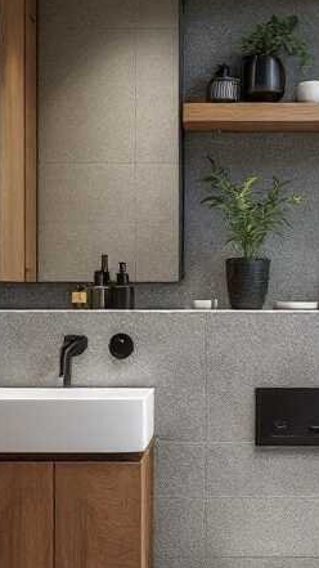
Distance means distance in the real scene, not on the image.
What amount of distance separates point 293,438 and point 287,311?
1.07ft

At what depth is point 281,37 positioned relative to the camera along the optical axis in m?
3.04

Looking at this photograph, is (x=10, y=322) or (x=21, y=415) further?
(x=10, y=322)

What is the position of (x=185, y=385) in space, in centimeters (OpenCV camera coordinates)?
(7, 26, 281)

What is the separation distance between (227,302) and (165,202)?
13.2 inches

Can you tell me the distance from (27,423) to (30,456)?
8 centimetres

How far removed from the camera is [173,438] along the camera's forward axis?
2.81 meters

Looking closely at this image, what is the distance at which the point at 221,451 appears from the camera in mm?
2805

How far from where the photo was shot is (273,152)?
3089mm

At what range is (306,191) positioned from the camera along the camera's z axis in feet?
10.1

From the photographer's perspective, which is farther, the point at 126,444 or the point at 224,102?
the point at 224,102

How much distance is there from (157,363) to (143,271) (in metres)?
0.31

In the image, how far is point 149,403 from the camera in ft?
8.71

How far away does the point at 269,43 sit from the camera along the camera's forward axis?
302 centimetres

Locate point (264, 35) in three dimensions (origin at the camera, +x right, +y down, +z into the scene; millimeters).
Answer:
(289, -682, 3030)

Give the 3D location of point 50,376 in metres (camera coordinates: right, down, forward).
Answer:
(-0.28, 0.24, 2.86)

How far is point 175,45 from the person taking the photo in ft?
9.88

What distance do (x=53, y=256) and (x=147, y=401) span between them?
63 cm

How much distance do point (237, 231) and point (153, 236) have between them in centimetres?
23

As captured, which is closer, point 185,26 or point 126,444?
point 126,444

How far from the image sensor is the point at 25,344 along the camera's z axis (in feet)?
9.41
